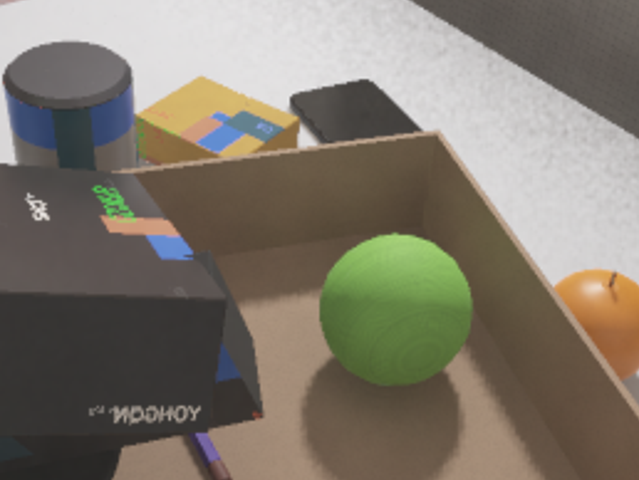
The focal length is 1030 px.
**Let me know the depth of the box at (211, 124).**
71.1 cm.

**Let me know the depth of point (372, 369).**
53.6 cm.

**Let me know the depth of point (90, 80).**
59.9 cm.

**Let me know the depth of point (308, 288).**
63.2 cm.

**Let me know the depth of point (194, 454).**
52.6 cm.

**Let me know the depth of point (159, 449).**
52.8 cm.

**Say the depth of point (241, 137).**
70.1 cm.

